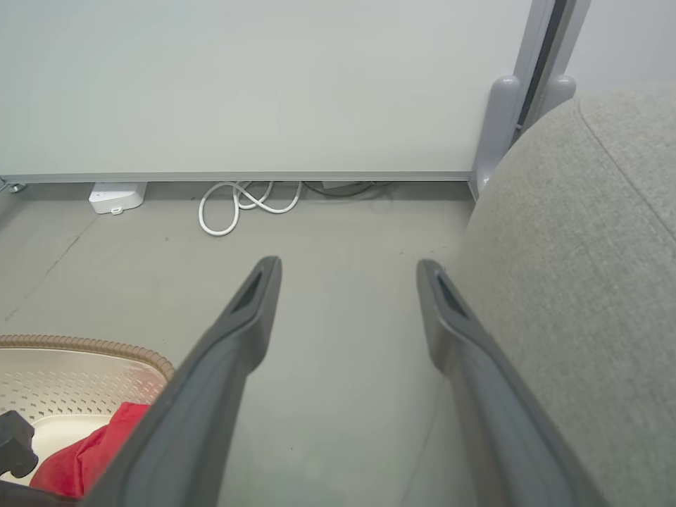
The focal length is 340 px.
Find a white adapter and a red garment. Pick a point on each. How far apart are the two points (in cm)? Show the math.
White adapter: at (115, 198), depth ≈ 66.8 cm
Red garment: at (67, 474), depth ≈ 32.0 cm
Difference in the image plane ≈ 37.5 cm
Depth difference = 66.8 − 32.0 = 34.8 cm
Straight-line distance = √(difference in the image plane² + depth difference²) = √(37.5² + 34.8²) = 51.2 cm
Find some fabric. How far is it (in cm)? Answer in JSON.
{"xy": [627, 273], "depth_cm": 14.0}
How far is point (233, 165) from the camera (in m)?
0.61
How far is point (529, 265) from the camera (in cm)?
19.9
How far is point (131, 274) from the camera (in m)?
0.57
